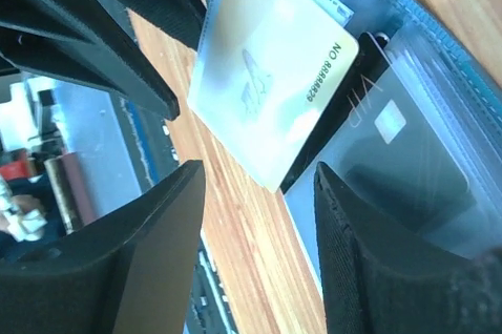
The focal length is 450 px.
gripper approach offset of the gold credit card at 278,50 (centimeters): 3
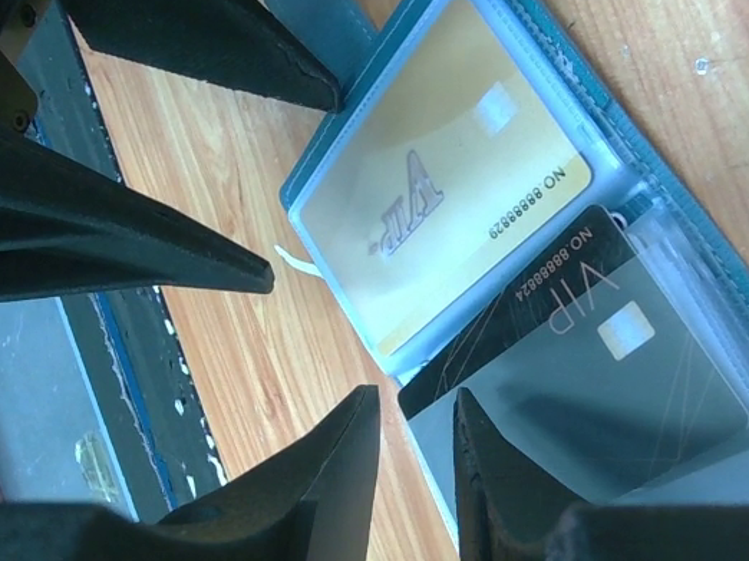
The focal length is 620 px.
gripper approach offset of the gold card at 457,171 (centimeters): 4
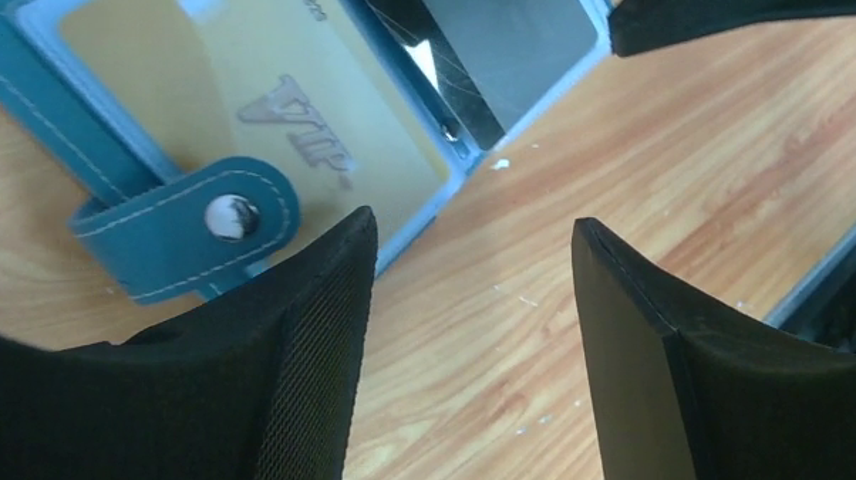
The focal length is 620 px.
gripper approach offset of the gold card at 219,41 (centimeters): 2
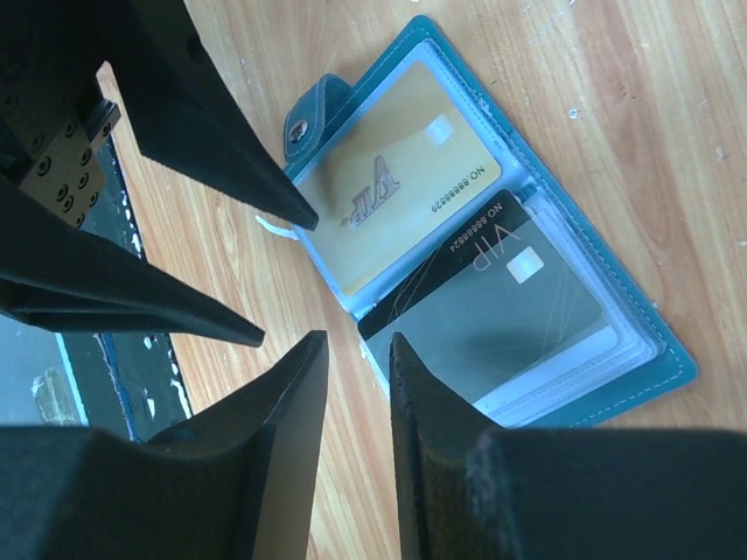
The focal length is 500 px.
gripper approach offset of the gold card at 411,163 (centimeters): 7
